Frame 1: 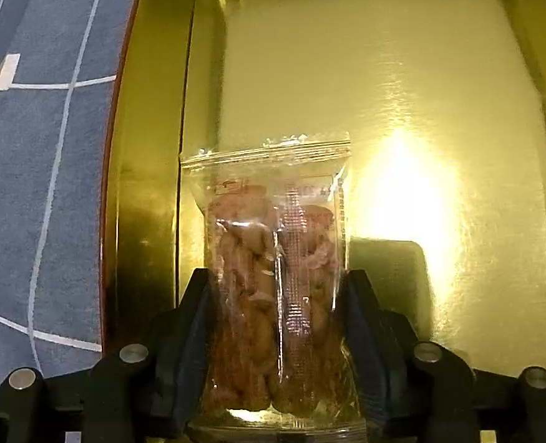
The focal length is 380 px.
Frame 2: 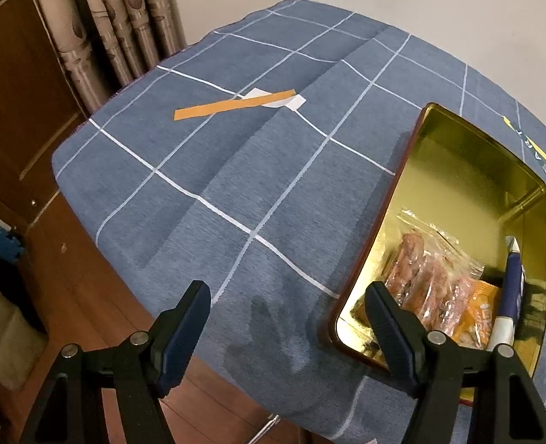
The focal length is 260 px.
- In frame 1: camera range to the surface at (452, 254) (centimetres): 12.7
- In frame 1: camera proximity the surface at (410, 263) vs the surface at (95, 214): surface at (410, 263)
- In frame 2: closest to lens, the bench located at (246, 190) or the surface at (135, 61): bench located at (246, 190)
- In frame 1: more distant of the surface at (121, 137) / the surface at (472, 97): surface at (472, 97)
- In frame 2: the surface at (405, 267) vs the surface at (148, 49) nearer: surface at (405, 267)
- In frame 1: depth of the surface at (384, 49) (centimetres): 14.1
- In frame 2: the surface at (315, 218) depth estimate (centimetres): 20.4
